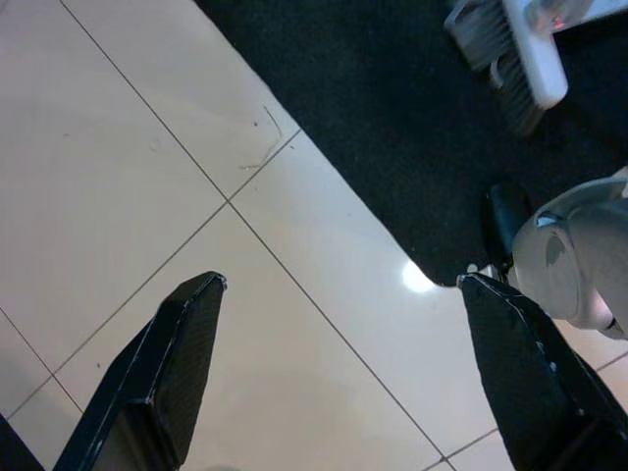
In the depth comparison of the spot at (47, 243) and the spot at (586, 246), the closer one is the spot at (586, 246).
The z-distance from the camera to the spot at (42, 24) is 77.7 centimetres.
Measured from the camera, the spot at (294, 82) is 62.6 centimetres away.
Measured from the camera, the spot at (584, 276) is 24.1 centimetres away.
Between the spot at (42, 24) and the spot at (586, 246), the distance is 97.4 centimetres.
